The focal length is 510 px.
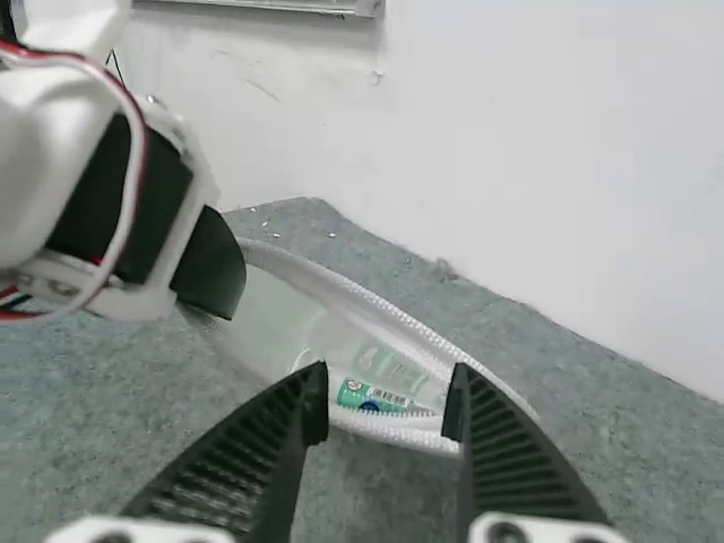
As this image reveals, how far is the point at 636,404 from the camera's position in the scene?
1.155 feet

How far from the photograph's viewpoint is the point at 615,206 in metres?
0.398

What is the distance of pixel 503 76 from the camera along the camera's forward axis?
43.8 cm

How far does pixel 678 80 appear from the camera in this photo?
1.130 feet

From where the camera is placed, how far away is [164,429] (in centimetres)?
32.9

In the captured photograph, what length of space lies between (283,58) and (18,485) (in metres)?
0.537

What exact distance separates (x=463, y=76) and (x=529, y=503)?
44.7cm

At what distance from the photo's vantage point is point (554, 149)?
422mm

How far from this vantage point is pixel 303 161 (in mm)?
675

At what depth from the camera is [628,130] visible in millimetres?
376

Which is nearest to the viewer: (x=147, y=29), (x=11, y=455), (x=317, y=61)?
(x=11, y=455)

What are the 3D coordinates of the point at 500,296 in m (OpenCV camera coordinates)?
(0.121, 0.023, 0.483)

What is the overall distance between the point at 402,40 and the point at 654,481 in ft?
1.408

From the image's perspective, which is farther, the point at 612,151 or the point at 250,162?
the point at 250,162

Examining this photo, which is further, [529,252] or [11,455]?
[529,252]

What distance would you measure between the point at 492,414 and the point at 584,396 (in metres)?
0.286

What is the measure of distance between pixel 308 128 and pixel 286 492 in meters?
0.599

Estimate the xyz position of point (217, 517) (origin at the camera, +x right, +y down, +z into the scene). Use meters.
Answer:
(-0.023, 0.037, 0.077)

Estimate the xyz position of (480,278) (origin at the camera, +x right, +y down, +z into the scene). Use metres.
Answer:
(0.109, 0.007, 0.514)

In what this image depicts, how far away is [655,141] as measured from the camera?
1.195 feet

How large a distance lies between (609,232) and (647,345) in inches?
3.79

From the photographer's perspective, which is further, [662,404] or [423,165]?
[423,165]

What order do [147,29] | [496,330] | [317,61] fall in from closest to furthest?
[496,330], [317,61], [147,29]
